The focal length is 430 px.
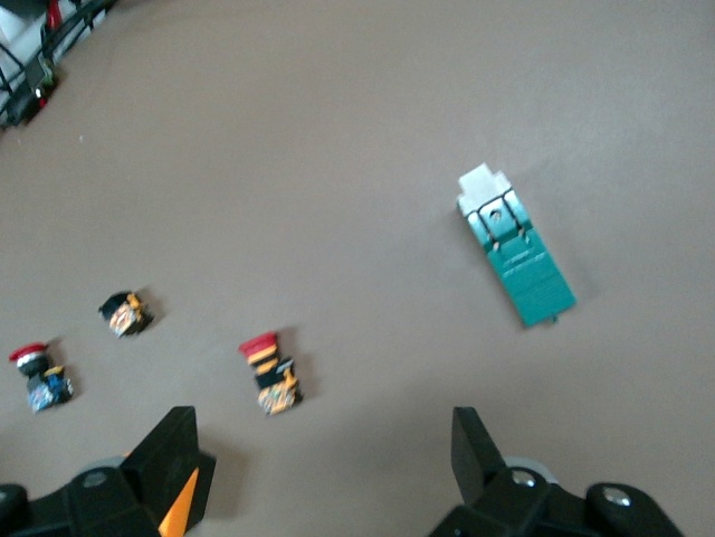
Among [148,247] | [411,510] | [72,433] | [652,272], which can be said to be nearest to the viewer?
[652,272]

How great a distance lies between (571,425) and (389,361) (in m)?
0.164

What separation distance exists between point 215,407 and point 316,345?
0.141 metres

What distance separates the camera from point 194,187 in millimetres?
477

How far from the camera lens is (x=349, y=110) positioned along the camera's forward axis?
0.422m

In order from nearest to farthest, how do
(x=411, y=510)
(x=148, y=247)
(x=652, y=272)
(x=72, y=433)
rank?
(x=652, y=272) < (x=411, y=510) < (x=148, y=247) < (x=72, y=433)

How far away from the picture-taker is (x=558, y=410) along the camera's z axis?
36.5cm

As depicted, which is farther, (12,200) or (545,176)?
(12,200)

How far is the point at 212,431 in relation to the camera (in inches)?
18.50

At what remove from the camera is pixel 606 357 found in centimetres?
35.3

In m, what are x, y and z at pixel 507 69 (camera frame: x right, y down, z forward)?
(0.129, -0.178, 0.377)

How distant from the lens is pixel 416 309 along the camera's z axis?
15.82 inches

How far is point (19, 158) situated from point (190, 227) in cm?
28.9

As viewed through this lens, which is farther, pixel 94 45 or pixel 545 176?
pixel 94 45

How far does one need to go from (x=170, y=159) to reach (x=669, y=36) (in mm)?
486

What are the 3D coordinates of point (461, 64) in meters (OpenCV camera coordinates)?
(0.091, -0.189, 0.389)

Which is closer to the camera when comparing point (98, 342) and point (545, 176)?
point (545, 176)

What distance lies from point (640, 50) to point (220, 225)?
1.364 feet

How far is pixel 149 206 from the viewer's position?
1.627 ft

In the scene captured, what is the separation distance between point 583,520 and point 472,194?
0.851 ft

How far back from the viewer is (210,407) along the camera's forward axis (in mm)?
471

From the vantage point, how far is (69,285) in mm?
534

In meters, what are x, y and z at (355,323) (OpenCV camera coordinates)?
(-0.005, 0.049, 0.420)
